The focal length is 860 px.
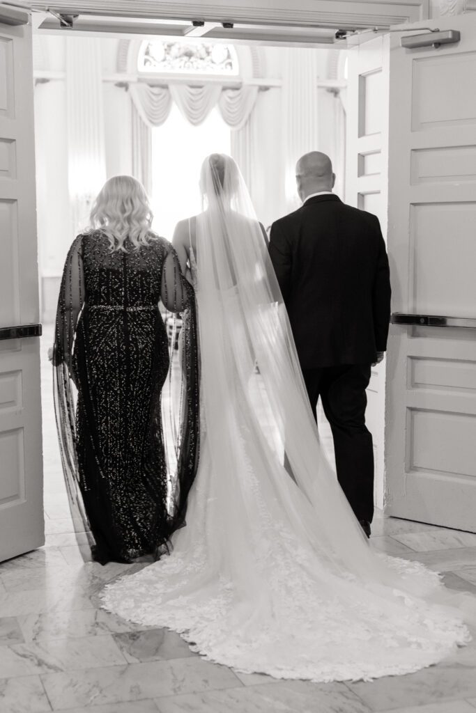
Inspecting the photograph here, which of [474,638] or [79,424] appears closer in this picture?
[474,638]

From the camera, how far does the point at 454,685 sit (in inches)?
101

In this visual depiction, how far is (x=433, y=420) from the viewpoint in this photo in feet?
13.8

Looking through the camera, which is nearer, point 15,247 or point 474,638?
point 474,638

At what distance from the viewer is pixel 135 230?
365 cm

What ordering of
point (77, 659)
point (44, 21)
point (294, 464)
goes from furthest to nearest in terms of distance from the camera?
point (44, 21) > point (294, 464) > point (77, 659)

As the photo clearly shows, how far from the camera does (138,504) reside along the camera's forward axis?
12.3 feet

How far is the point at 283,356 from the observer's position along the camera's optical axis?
345cm

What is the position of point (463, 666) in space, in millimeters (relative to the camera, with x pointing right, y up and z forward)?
(696, -958, 2672)

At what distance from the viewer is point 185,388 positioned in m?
3.65

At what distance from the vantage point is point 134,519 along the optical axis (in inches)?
147

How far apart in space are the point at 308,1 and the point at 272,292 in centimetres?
155

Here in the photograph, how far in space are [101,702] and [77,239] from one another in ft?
6.28

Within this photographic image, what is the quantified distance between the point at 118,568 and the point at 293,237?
1.60 metres

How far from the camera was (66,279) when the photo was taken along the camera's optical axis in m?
3.64

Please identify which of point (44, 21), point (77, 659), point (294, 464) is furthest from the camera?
point (44, 21)

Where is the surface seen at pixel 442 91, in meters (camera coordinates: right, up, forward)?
(0.96, 1.24, 4.05)

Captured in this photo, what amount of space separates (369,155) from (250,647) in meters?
2.70

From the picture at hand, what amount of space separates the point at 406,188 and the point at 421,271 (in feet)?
1.33

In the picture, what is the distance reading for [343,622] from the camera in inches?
112

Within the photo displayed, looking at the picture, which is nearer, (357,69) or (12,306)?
(12,306)

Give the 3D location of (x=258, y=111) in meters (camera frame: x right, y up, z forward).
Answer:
(0.33, 4.05, 14.27)

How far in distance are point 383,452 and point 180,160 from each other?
34.8 feet
